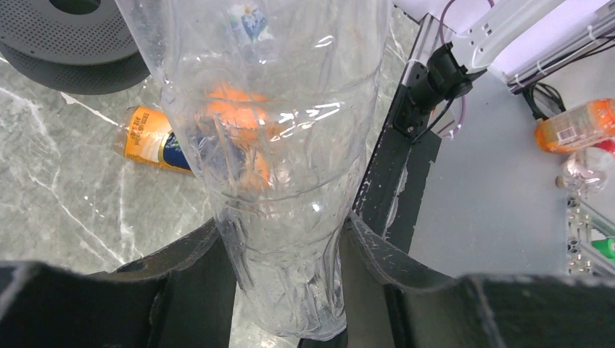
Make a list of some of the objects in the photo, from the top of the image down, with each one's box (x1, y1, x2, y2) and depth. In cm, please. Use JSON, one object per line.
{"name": "black mesh speaker", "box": [0, 0, 149, 94], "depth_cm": 36.5}
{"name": "orange bottle", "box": [534, 99, 615, 153], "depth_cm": 67.7}
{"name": "clear plastic bottle", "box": [112, 106, 191, 173], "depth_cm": 36.4}
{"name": "clear plastic bottle", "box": [556, 139, 615, 197], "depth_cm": 71.6}

